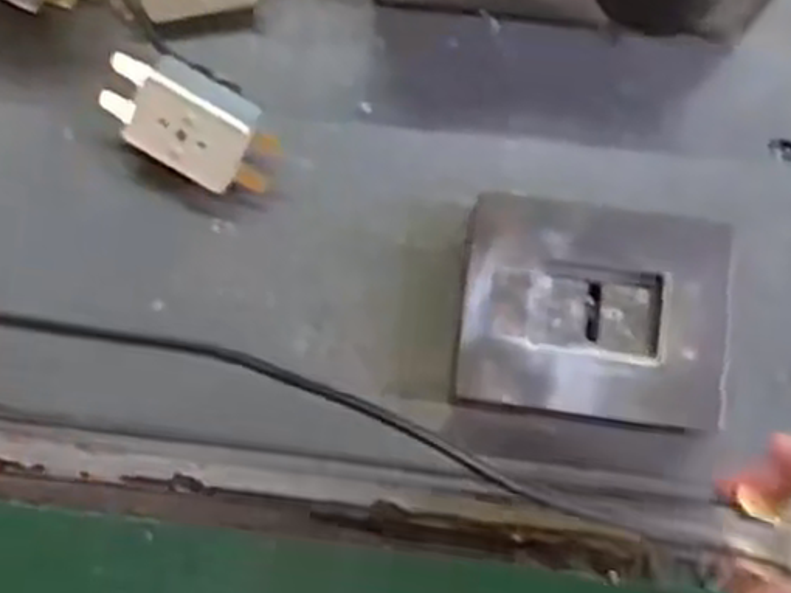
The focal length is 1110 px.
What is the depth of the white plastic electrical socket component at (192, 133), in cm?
36.4
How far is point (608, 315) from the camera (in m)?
0.339
